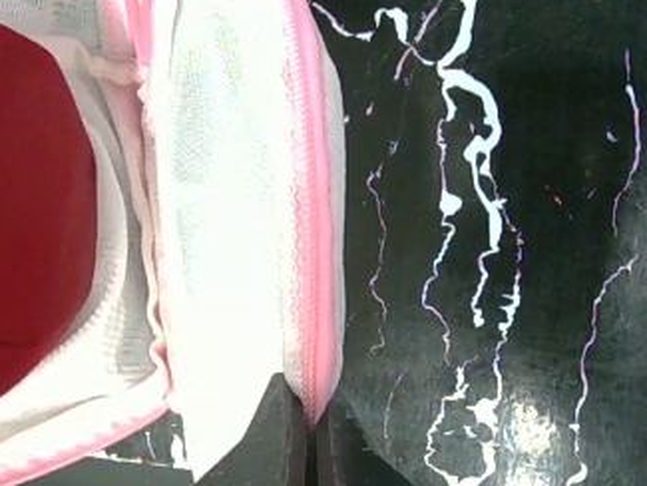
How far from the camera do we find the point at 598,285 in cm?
24.2

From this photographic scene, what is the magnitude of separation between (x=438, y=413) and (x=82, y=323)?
0.119m

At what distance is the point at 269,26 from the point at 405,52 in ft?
0.413

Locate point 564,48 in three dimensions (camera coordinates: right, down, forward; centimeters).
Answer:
(7.2, -5.8, 23.7)

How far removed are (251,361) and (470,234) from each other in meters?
0.092

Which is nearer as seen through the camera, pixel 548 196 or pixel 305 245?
pixel 305 245

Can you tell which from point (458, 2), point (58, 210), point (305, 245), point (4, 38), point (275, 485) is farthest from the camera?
point (458, 2)

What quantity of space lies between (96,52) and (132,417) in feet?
0.343

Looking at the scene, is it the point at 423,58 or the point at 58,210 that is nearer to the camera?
the point at 58,210

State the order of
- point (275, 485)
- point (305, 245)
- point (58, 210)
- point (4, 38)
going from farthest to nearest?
point (58, 210) → point (4, 38) → point (305, 245) → point (275, 485)

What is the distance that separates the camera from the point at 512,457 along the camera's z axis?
254 millimetres

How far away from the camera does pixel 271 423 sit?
11.3 cm

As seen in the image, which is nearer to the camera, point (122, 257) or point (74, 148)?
point (74, 148)

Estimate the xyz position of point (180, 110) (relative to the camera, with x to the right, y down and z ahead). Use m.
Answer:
(-0.038, -0.034, 0.208)

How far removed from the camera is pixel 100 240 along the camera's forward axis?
22.3 centimetres

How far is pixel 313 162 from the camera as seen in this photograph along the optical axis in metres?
0.121

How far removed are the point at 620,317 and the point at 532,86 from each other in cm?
7.6

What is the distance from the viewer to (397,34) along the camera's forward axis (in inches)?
9.83

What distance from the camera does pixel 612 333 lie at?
0.794ft

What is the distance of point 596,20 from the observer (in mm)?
234

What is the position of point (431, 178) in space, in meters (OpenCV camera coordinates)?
(0.034, -0.020, 0.252)

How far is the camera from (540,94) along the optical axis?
0.789ft

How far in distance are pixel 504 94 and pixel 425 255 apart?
5.6 centimetres
